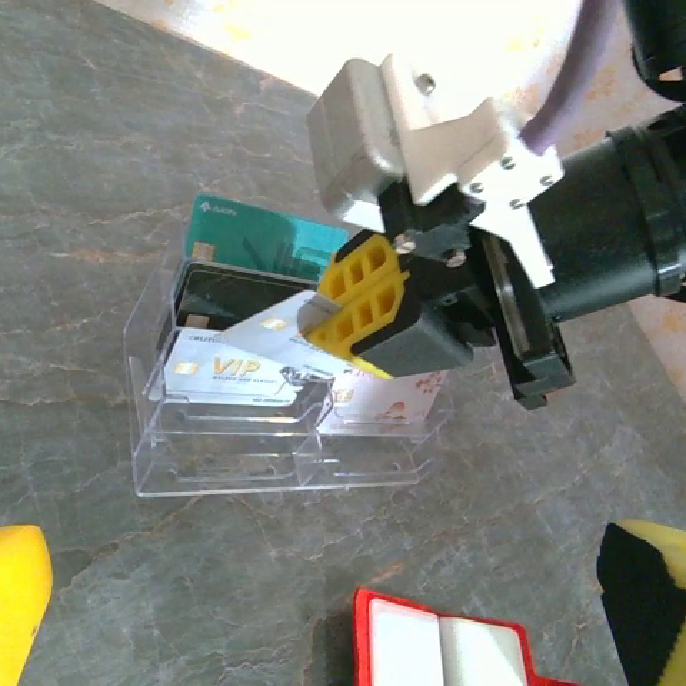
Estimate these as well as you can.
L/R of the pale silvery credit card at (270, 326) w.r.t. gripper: left
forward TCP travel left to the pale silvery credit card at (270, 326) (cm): 18.0
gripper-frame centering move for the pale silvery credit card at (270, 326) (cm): left 2.5, then down 3.9
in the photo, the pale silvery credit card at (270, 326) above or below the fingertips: above
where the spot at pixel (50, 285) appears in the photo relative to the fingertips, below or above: above
